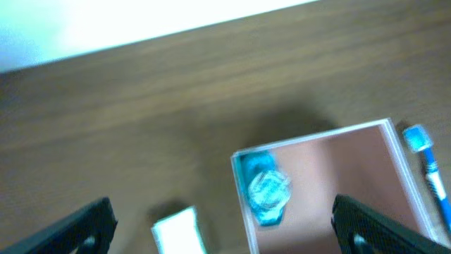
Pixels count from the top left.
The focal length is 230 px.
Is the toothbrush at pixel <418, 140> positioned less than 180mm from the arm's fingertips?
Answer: No.
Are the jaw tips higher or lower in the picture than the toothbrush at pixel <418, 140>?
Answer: Lower.
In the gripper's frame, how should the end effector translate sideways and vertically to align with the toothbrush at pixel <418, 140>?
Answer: Right by 293mm and down by 97mm.
